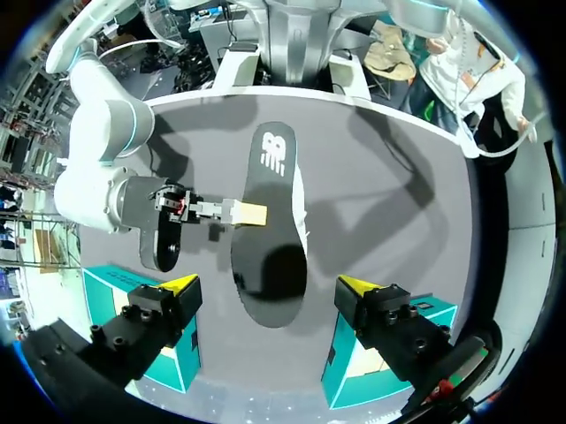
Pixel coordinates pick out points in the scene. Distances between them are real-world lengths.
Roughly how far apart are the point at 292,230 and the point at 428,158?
0.633 m

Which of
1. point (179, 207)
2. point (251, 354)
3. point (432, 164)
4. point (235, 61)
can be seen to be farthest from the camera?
point (235, 61)

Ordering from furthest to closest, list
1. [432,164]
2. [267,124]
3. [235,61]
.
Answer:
[235,61]
[432,164]
[267,124]

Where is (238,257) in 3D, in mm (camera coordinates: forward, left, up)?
(210, 45, -53)

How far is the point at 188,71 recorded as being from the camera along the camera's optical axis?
50.07 inches

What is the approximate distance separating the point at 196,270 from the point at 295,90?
0.626 m

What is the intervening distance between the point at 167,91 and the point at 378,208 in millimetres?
1976

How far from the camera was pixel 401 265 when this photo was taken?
450mm

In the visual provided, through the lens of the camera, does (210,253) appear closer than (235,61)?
Yes

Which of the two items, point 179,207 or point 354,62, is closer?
point 179,207

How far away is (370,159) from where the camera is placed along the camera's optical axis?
48.7cm

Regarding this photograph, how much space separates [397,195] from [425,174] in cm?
17.1

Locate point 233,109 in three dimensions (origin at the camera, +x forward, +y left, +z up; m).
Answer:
(0.506, 0.132, 0.313)

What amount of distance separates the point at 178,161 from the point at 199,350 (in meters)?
0.582

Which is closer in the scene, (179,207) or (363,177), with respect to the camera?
(179,207)

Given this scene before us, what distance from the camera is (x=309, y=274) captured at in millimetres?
452

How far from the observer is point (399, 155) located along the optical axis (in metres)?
0.489

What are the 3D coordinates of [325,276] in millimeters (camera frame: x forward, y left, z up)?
(451, -124, -168)

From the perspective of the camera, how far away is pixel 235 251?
0.692 feet

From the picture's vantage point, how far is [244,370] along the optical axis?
414 millimetres

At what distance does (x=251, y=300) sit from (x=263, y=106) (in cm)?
52.3

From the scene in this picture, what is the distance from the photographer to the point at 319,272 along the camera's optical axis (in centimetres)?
45.2

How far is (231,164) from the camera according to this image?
0.484m
